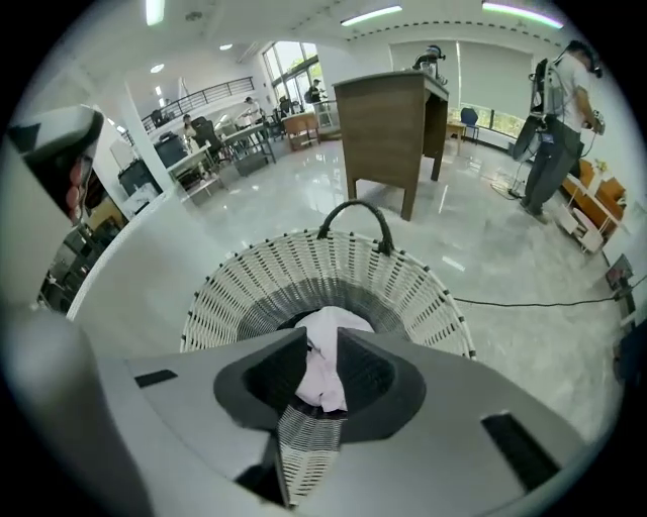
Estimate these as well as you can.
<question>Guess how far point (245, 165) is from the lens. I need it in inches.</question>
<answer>Approximately 98.9 in.</answer>
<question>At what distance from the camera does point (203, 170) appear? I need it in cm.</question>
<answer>I'd say 224.2 cm.</answer>
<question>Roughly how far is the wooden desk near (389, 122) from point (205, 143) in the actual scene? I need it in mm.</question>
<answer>The distance is about 3707 mm.</answer>
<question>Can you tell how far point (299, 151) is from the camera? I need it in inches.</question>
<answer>114.6 in or so.</answer>
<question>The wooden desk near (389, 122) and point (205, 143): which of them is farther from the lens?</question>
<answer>It's point (205, 143).</answer>
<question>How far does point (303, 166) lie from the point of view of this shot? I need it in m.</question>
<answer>Somewhere near 2.063 m.</answer>
